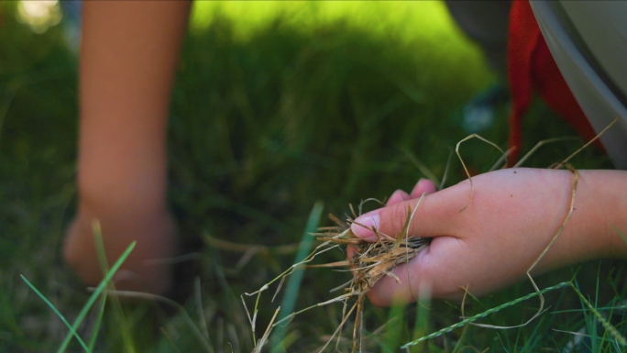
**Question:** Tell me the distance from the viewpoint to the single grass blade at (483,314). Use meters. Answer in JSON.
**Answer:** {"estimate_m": 0.38}

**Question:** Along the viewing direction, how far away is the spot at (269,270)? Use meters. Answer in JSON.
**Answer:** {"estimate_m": 0.55}

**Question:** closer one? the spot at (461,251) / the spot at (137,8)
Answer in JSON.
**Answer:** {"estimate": "spot at (461,251)"}

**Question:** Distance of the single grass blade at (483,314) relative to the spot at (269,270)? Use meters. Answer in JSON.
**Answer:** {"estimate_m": 0.20}

